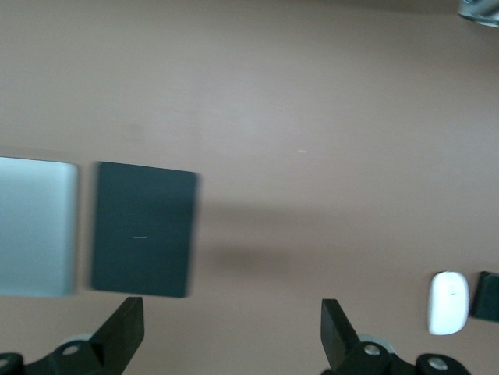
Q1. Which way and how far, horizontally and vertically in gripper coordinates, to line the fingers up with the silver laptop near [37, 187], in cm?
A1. Left: 31.2 cm, up: 4.2 cm.

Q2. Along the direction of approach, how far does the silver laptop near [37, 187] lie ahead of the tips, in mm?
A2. 288 mm.

